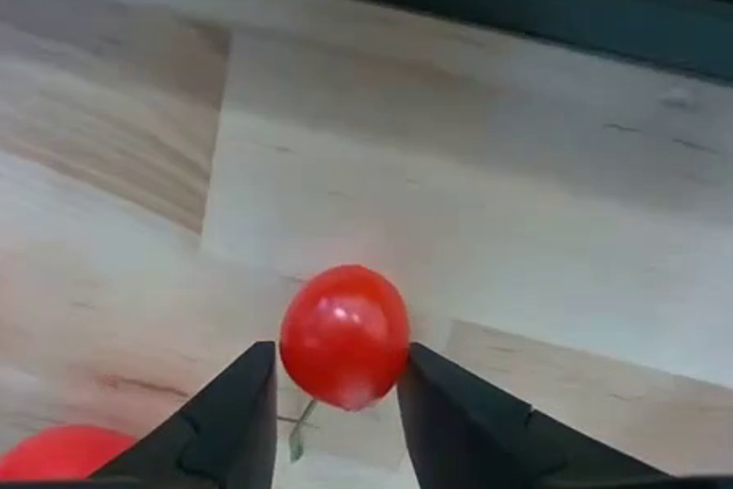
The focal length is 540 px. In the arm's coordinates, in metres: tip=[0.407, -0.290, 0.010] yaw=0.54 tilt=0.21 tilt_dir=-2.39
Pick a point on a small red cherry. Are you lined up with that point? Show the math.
Small red cherry: pixel (341, 337)
Where the gripper would land: (350, 363)
Error right in the picture: about -0.001 m
Error up in the picture: about 0.010 m
Picture right, in the arm's axes = (cos(yaw), sin(yaw)) = (cos(0.54), sin(0.54)) = (0.858, 0.514)
Picture up, in the arm's axes = (-sin(yaw), cos(yaw)) = (-0.514, 0.858)
Move = error right * picture right + error up * picture up = -0.001 * (0.858, 0.514) + 0.010 * (-0.514, 0.858) = (-0.006, 0.008) m
Goal = tip + move = (0.407, -0.290) + (-0.006, 0.008) = (0.401, -0.282) m
Distance to move = sqrt((-0.006)^2 + 0.008^2) = 0.010 m
Lined up (within 0.02 m)? 0.010 < 0.02, so yes
